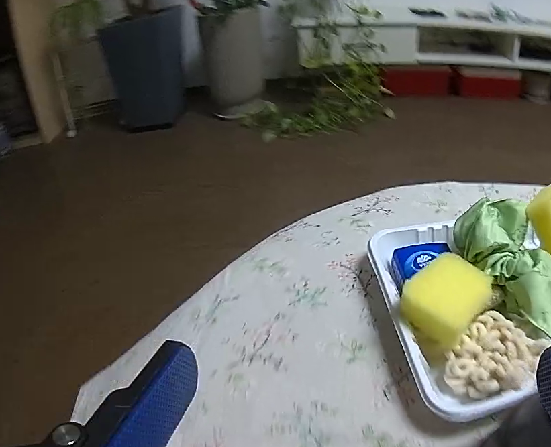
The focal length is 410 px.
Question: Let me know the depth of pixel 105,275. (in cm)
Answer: The camera is separated from pixel 105,275 by 114.5 cm.

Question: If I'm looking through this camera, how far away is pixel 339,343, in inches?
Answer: Looking through the camera, pixel 339,343 is about 12.4 in away.

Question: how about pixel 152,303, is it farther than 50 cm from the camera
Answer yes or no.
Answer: yes

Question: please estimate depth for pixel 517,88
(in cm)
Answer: Looking through the camera, pixel 517,88 is about 171.7 cm away.

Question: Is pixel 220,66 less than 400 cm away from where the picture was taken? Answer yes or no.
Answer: yes

